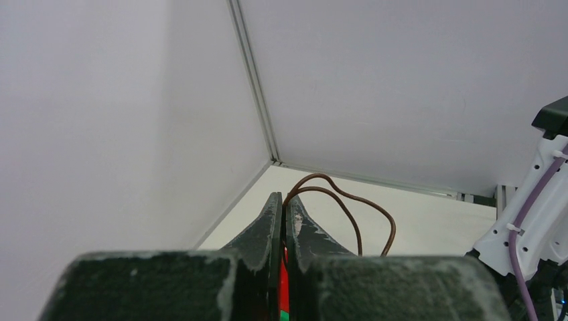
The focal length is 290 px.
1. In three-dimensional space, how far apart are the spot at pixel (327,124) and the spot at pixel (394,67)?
Estimated: 27.8 cm.
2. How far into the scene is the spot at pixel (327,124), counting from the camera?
Maybe 93.9 cm.
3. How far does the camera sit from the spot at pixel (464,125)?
Approximately 73.7 cm.
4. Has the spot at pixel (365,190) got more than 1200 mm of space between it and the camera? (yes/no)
no
